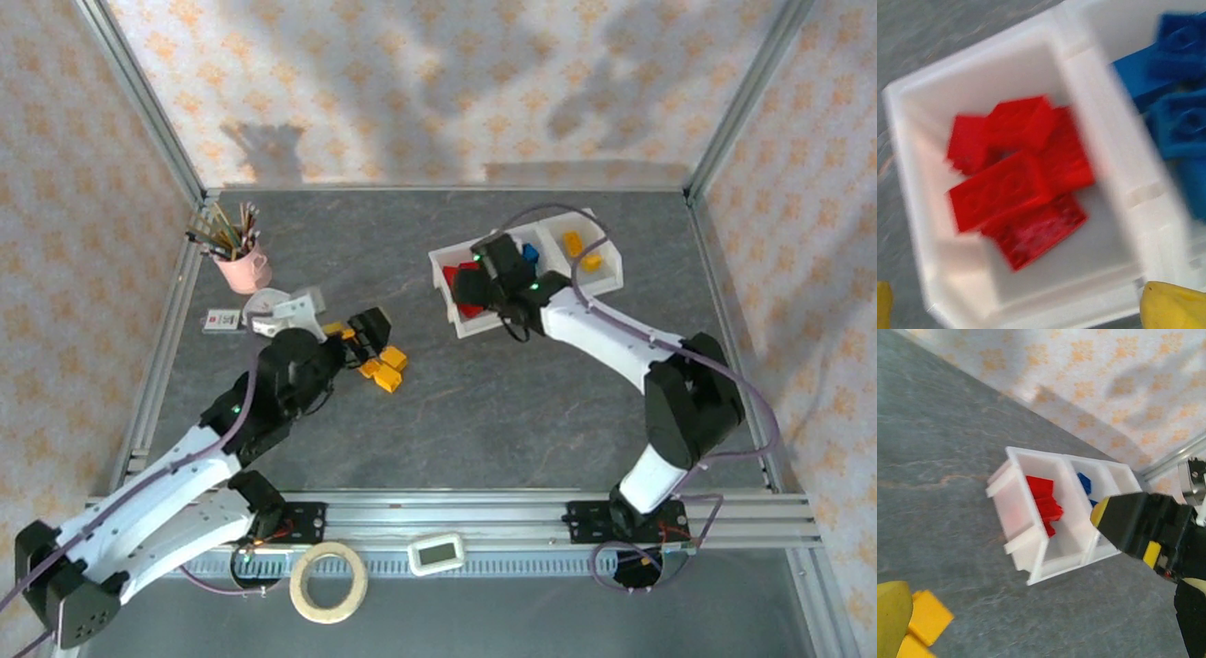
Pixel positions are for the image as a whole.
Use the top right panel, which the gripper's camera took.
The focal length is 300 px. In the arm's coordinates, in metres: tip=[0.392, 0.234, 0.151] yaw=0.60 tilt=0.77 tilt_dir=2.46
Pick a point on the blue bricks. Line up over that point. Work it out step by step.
Blue bricks: pixel (1198, 131)
Spot straight below the gripper: (1065, 280)
Offset right in the picture ≈ 0.082 m
Offset up in the picture ≈ 0.081 m
Picture right, in the arm's axes = (cos(yaw), sin(yaw)) = (cos(0.60), sin(0.60)) = (0.825, 0.565)
Picture up, in the arm's axes = (-sin(yaw), cos(yaw)) = (-0.565, 0.825)
Move = offset right · picture right + offset up · picture up = 0.082 · (0.825, 0.565) + 0.081 · (-0.565, 0.825) = (0.022, 0.113) m
New position = tip + move = (0.392, 0.234) + (0.022, 0.113) = (0.414, 0.347) m
Distance to move = √(0.022² + 0.113²) = 0.115 m
Already lined up (within 0.02 m)? 0.115 ≥ 0.02, so no
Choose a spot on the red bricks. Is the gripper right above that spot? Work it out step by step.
Red bricks: pixel (1017, 186)
Spot straight below the gripper: (1065, 280)
Offset right in the picture ≈ -0.021 m
Offset up in the picture ≈ 0.057 m
Picture right, in the arm's axes = (cos(yaw), sin(yaw)) = (cos(0.60), sin(0.60)) = (0.825, 0.565)
Picture up, in the arm's axes = (-sin(yaw), cos(yaw)) = (-0.565, 0.825)
Move = offset right · picture right + offset up · picture up = -0.021 · (0.825, 0.565) + 0.057 · (-0.565, 0.825) = (-0.050, 0.035) m
New position = tip + move = (0.392, 0.234) + (-0.050, 0.035) = (0.342, 0.269) m
Distance to move = √((-0.050)² + 0.035²) = 0.061 m
Lined up (within 0.02 m)? 0.061 ≥ 0.02, so no
